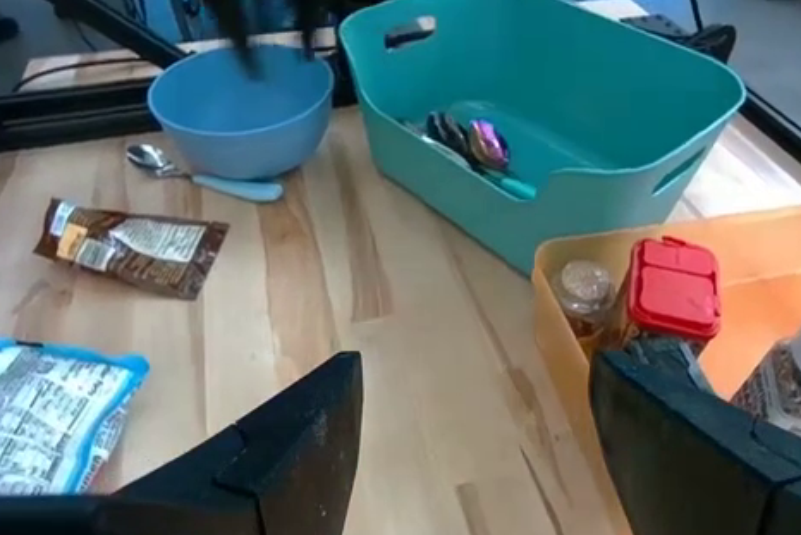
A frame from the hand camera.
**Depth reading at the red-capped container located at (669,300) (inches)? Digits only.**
11.6

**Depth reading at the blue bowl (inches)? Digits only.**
20.5

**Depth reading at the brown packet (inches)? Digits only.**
16.4

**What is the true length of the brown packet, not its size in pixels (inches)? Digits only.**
4.7

